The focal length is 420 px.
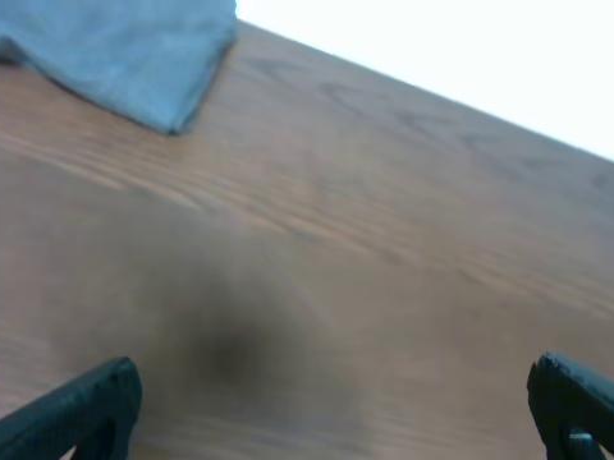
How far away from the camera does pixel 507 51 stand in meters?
0.562

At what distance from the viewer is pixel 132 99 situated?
1.227 ft

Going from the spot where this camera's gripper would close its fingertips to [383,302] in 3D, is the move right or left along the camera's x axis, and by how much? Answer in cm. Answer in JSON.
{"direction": "right", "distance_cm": 5.8}

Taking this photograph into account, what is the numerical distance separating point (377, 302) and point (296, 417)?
0.117 m

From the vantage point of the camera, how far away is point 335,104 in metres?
0.510

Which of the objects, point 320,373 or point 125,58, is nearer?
point 320,373

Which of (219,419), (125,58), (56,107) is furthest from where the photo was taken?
(125,58)

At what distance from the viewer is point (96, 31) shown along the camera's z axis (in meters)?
0.415

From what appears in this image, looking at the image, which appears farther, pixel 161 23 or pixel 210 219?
pixel 161 23

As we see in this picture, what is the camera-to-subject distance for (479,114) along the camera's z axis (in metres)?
0.620

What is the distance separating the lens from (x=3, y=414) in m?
0.226

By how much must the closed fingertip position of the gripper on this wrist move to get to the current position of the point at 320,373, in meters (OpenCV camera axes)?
(0.004, 0.067, 0.195)

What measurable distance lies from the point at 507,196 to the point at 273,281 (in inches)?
13.44

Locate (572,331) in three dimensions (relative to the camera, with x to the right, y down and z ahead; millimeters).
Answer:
(264, 101, 392)

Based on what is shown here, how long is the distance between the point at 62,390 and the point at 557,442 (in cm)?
9.6

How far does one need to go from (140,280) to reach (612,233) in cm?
58.1

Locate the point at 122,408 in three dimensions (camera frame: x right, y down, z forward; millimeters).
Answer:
(-39, 38, 91)

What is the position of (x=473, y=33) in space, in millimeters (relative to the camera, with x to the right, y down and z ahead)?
(228, -269, 550)

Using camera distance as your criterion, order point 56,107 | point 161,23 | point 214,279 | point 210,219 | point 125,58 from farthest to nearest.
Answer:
point 161,23
point 125,58
point 56,107
point 210,219
point 214,279

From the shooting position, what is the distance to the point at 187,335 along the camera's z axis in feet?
0.916

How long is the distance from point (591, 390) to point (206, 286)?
265 millimetres

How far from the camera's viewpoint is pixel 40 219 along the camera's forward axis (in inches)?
11.82

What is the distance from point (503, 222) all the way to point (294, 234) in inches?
10.29

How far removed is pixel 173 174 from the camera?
0.361 meters

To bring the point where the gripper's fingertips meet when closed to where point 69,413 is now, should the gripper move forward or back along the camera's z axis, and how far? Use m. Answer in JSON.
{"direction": "back", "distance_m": 0.021}

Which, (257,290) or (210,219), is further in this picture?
(210,219)

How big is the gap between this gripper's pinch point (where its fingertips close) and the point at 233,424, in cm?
18.6
